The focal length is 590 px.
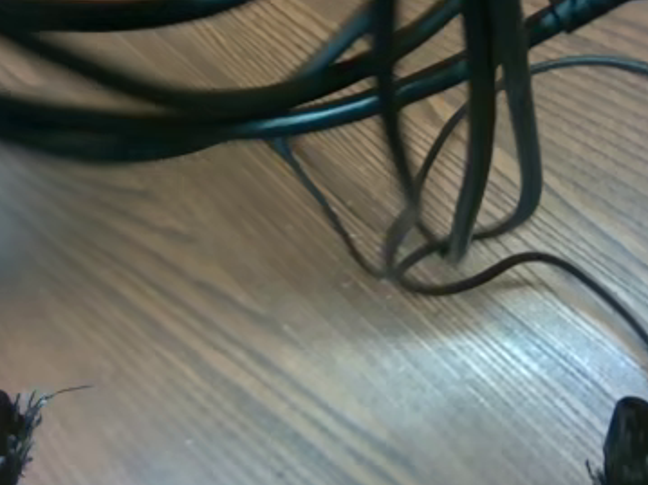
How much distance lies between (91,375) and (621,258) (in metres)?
0.308

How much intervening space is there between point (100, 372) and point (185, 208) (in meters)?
0.111

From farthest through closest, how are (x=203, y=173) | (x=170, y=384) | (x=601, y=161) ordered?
(x=203, y=173) → (x=170, y=384) → (x=601, y=161)

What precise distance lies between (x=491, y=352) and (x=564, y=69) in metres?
0.168

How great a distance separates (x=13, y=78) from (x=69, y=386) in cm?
24.1

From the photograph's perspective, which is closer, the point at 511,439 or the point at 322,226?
the point at 511,439

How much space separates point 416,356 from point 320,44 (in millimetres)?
207

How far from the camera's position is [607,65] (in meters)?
0.327

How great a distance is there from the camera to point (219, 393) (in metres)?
0.335

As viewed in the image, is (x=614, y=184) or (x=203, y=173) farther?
(x=203, y=173)

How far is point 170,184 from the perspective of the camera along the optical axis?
0.378 metres

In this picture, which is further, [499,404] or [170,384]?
[170,384]

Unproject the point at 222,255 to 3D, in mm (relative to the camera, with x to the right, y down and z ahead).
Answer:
(-61, 7, 356)

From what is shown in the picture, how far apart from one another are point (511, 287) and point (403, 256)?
6.0cm

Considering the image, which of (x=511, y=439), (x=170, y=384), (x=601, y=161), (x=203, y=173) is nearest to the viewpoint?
(x=511, y=439)

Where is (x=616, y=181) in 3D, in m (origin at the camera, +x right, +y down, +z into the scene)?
(0.156, -0.033, 0.310)

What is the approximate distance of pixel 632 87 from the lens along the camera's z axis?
1.050 ft

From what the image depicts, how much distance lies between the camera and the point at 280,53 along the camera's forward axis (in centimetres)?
38.3

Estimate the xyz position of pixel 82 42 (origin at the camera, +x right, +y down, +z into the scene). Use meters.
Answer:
(-0.182, -0.151, 0.430)

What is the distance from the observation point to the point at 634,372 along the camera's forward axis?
286mm

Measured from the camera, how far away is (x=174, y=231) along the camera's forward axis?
0.369 meters

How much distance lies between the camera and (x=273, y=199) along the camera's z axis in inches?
14.07

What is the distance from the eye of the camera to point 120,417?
0.347 metres
